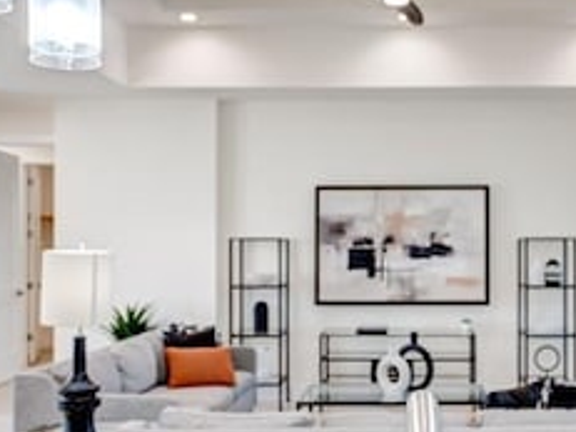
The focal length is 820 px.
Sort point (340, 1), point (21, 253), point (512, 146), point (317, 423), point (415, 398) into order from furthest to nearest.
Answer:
point (21, 253), point (512, 146), point (340, 1), point (317, 423), point (415, 398)

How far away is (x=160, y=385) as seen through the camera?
5636 millimetres

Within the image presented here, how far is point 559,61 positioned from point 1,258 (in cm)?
551

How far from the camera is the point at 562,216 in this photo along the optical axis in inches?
269

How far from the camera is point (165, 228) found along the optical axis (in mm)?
7067

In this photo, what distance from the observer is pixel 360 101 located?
7.06m

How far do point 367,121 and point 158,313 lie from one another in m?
2.39

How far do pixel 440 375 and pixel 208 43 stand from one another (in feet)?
10.9

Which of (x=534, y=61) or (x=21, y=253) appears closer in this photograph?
(x=534, y=61)

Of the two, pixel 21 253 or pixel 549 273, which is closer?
pixel 549 273

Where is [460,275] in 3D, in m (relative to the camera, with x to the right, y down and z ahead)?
(1.49, 0.52, 6.92)

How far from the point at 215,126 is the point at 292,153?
2.26ft

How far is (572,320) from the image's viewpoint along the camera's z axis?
6.78 m

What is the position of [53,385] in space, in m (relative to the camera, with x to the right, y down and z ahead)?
(-1.19, 0.88, 4.49)

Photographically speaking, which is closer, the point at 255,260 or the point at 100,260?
the point at 100,260

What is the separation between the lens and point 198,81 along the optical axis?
6.56 m

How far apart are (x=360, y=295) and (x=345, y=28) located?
7.36ft

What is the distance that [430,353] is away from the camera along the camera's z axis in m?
6.92

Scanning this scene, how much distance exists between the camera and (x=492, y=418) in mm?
3389

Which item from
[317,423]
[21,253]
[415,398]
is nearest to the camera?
[415,398]

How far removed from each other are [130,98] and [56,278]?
3530mm

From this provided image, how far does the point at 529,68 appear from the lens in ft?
20.2

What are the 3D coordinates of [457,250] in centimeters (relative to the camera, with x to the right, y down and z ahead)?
(147, 30, 691)
